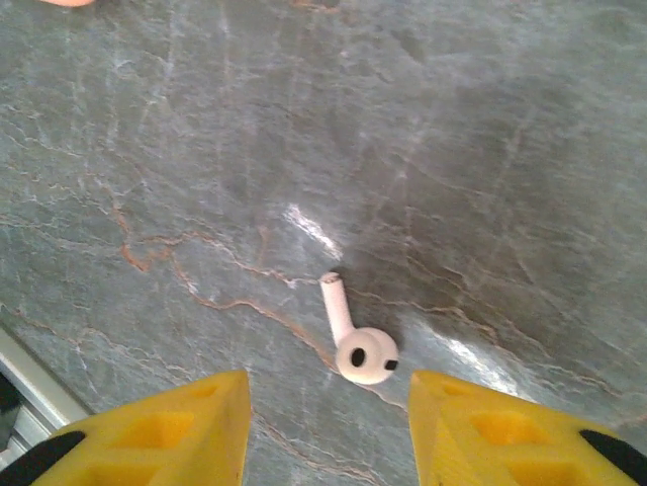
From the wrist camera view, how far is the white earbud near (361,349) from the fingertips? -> 0.022m
